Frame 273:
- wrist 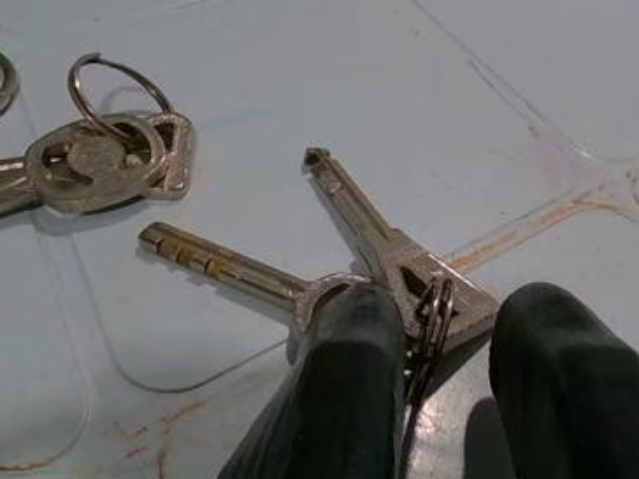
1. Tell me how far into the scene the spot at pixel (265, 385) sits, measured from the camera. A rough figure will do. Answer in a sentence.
The camera sees the spot at pixel (265, 385) at a depth of 0.11 m.
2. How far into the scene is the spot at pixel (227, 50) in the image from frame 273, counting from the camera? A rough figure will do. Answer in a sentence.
The image puts the spot at pixel (227, 50) in the image from frame 273 at a depth of 0.18 m.
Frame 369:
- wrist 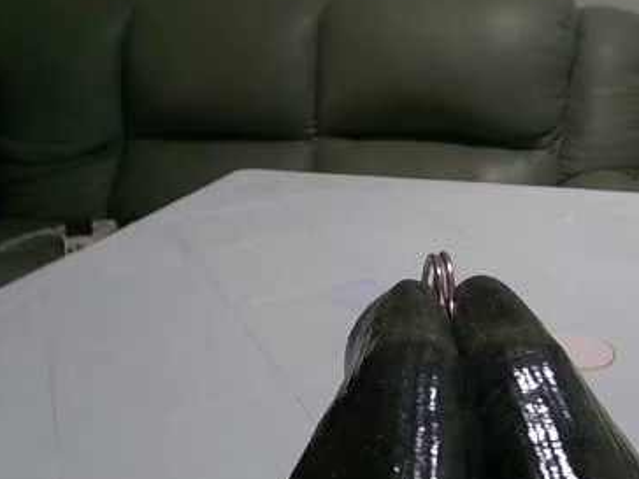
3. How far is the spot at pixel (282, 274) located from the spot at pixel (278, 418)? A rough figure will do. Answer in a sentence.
The segment joining the spot at pixel (282, 274) and the spot at pixel (278, 418) has a length of 0.19 m.
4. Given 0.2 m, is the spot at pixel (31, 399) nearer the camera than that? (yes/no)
no
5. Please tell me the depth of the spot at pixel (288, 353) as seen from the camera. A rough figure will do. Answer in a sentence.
The distance from the camera to the spot at pixel (288, 353) is 0.40 m.
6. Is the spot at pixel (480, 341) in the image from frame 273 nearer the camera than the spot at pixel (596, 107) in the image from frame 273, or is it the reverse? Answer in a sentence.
The nearer to the camera, of the spot at pixel (480, 341) in the image from frame 273 and the spot at pixel (596, 107) in the image from frame 273, is the spot at pixel (480, 341) in the image from frame 273.
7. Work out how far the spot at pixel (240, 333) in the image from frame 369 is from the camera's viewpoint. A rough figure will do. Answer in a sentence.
The spot at pixel (240, 333) in the image from frame 369 sits 0.43 m from the camera.
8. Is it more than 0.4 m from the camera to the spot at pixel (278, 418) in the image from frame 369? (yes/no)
no
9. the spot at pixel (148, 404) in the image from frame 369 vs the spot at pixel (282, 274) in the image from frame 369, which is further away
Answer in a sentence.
For the spot at pixel (148, 404) in the image from frame 369 versus the spot at pixel (282, 274) in the image from frame 369, the deeper object is the spot at pixel (282, 274) in the image from frame 369.
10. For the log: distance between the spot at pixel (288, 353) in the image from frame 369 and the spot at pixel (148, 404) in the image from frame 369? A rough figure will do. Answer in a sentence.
The actual distance between the spot at pixel (288, 353) in the image from frame 369 and the spot at pixel (148, 404) in the image from frame 369 is close to 0.08 m.
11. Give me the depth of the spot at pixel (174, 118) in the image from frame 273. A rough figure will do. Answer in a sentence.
The spot at pixel (174, 118) in the image from frame 273 lies at roughly 0.15 m from the camera.
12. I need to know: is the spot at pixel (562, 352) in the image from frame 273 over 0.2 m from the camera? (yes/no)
no
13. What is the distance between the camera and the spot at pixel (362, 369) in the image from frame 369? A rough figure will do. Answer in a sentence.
The camera is separated from the spot at pixel (362, 369) in the image from frame 369 by 0.07 m.
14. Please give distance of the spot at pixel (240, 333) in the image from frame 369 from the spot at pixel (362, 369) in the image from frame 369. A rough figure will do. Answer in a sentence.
The spot at pixel (240, 333) in the image from frame 369 and the spot at pixel (362, 369) in the image from frame 369 are 0.36 m apart.
